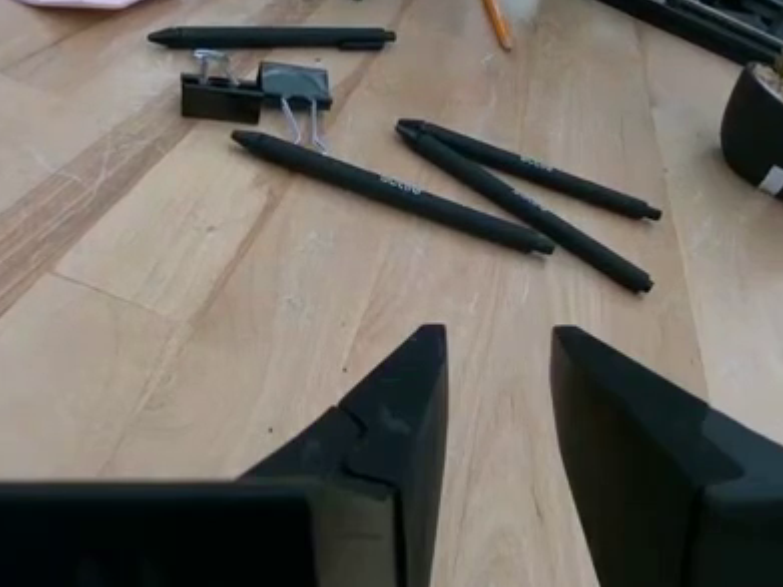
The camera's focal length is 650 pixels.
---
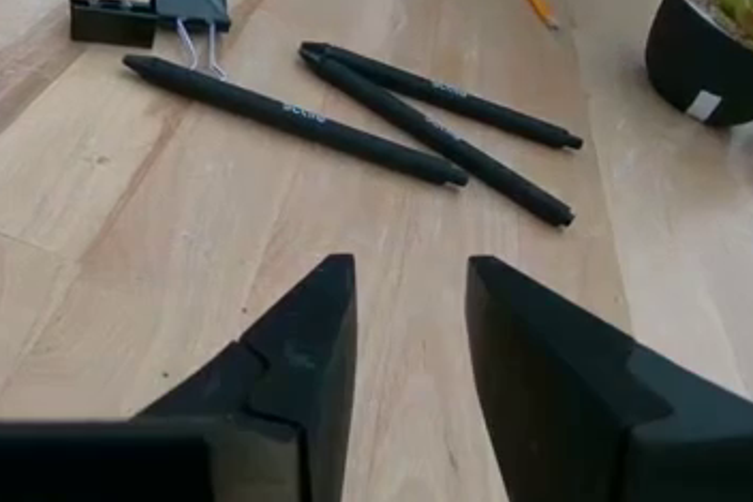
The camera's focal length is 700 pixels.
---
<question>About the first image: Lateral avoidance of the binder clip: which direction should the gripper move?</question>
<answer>right</answer>
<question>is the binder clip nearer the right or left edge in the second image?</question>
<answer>left</answer>
